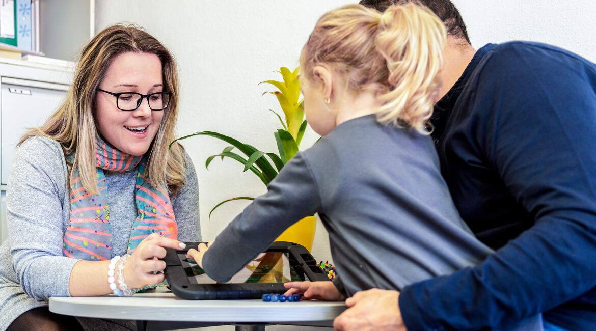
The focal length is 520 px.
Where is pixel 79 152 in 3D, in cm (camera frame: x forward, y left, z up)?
(135, 56, 3)

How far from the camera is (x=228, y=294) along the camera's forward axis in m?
0.91

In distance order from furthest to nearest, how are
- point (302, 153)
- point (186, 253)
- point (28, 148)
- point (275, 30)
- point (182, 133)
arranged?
1. point (182, 133)
2. point (275, 30)
3. point (28, 148)
4. point (186, 253)
5. point (302, 153)

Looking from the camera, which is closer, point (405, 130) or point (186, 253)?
point (405, 130)

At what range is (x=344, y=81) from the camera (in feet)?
2.97

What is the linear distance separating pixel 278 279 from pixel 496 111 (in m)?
0.50

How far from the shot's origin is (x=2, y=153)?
7.33 feet

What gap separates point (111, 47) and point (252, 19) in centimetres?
89

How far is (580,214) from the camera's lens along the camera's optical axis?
705 mm

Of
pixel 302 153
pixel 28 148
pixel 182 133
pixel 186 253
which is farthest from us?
pixel 182 133

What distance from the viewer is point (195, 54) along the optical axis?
8.10ft

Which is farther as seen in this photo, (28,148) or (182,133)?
(182,133)

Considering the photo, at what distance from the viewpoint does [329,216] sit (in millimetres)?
826

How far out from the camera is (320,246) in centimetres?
192

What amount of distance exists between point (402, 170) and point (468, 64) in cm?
35

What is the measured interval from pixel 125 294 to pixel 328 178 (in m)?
0.52

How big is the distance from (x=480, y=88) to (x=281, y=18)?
4.33 ft

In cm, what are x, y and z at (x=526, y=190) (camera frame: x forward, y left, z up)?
(76, -33, -4)

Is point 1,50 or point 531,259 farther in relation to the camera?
point 1,50

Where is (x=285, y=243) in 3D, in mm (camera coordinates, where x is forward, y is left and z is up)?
(1161, 29, -172)

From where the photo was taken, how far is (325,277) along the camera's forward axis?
1.02 metres

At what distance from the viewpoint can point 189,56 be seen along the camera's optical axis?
250 centimetres

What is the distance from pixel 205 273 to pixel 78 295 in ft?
0.93
